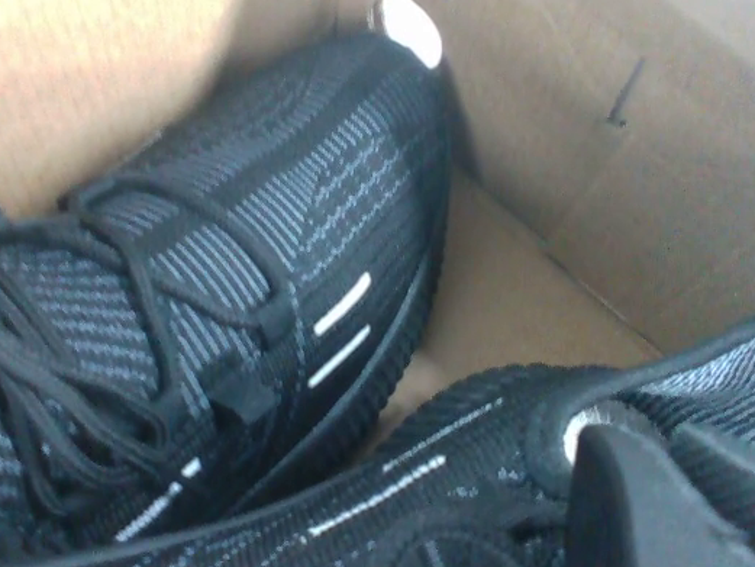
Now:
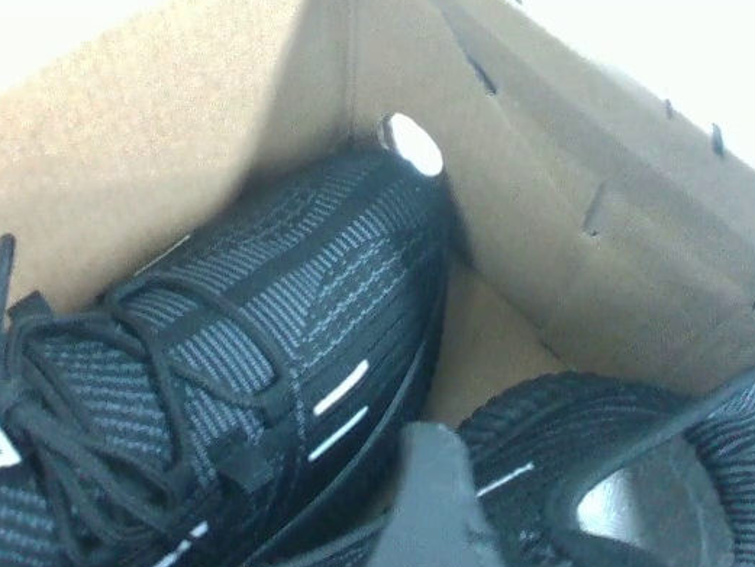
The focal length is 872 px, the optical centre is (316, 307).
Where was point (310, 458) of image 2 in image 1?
[310, 385]
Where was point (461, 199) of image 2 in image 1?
[463, 95]
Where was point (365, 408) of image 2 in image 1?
[367, 327]
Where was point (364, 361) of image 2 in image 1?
[366, 275]
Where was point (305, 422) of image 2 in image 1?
[304, 343]
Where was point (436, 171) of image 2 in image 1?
[435, 63]
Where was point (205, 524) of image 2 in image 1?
[196, 461]
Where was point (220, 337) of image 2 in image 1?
[207, 245]
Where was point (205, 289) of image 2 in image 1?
[186, 190]
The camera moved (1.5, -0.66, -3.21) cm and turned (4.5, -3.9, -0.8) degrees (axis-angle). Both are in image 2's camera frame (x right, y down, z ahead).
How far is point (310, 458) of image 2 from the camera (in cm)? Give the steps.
In image 1: (310, 385)
Lens distortion: small
Corrected for the turn = (310, 385) rotated by (-4.5, 3.9, 0.8) degrees = (368, 455)
Shift in x = 368 - 310 = 58 px
Pixels from centre = 368 - 316 = 52 px
Depth = (focal length * move right - pixels from centre * move ahead) / shift = (872 * 1.5 - 52 * (-3.21)) / 58 = (1308 - (-166.92)) / 58 = 1474.92 / 58 = 25.4 cm
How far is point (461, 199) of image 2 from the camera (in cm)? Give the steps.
In image 1: (463, 95)
Lens distortion: small
Corrected for the turn = (463, 95) rotated by (-4.5, 3.9, 0.8) degrees = (525, 166)
Shift in x = 525 - 461 = 64 px
Pixels from centre = 525 - 316 = 209 px
Depth = (focal length * move right - pixels from centre * move ahead) / shift = (872 * 1.5 - 209 * (-3.21)) / 64 = (1308 - (-670.89)) / 64 = 1978.89 / 64 = 30.9 cm
